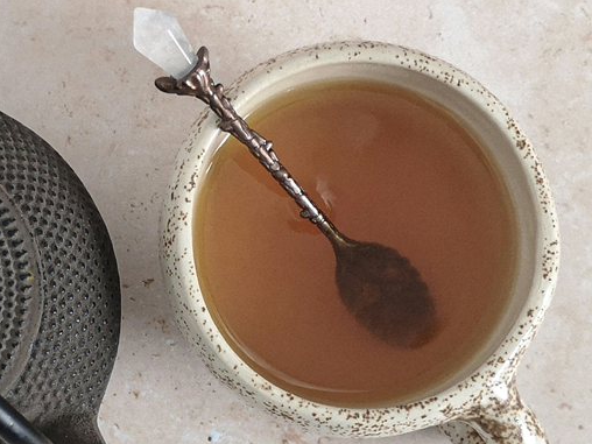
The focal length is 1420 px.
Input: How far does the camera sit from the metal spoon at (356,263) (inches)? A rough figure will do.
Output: I'd estimate 17 in.
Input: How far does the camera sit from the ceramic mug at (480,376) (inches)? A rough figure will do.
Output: I'd estimate 16 in.
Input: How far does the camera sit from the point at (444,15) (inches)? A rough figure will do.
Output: I'd estimate 19 in.
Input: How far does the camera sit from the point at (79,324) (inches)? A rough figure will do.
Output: I'd estimate 16 in.
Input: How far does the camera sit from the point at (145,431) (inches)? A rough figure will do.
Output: I'd estimate 19 in.
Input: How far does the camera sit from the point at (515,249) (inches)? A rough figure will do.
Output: I'd estimate 16 in.
